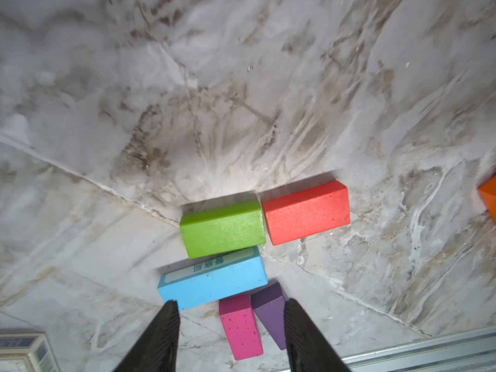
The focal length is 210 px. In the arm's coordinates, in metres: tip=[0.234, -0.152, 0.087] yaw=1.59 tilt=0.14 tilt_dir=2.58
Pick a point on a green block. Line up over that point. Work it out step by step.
Green block: pixel (224, 230)
Spot straight below the gripper: (225, 230)
Offset right in the image: about 0.000 m
Offset up in the image: about 0.001 m
Image right, in the arm's axes = (cos(yaw), sin(yaw)) = (cos(1.59), sin(1.59)) = (-0.019, 1.000)
Image up, in the arm's axes = (-sin(yaw), cos(yaw)) = (-1.000, -0.019)
Move = offset right * image right + offset up * image up = 0.000 * (-0.019, 1.000) + 0.001 * (-1.000, -0.019) = (-0.001, 0.000) m
Goal = tip + move = (0.234, -0.152) + (-0.001, 0.000) = (0.233, -0.152) m
Length of the move = sqrt((-0.001)^2 + 0.000^2) = 0.001 m
Lined up before the move (within 0.02 m)? 0.001 < 0.02, so yes
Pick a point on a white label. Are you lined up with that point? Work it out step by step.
White label: pixel (205, 266)
Spot straight below the gripper: (225, 230)
Offset right in the image: about -0.016 m
Offset up in the image: about -0.035 m
Image right, in the arm's axes = (cos(yaw), sin(yaw)) = (cos(1.59), sin(1.59)) = (-0.019, 1.000)
Image up, in the arm's axes = (-sin(yaw), cos(yaw)) = (-1.000, -0.019)
Move = offset right * image right + offset up * image up = -0.016 * (-0.019, 1.000) + (-0.035) * (-1.000, -0.019) = (0.035, -0.015) m
Goal = tip + move = (0.234, -0.152) + (0.035, -0.015) = (0.269, -0.167) m
Length of the move = sqrt(0.035^2 + (-0.015)^2) = 0.038 m
Lined up (within 0.02 m)? 0.038 >= 0.02, so no
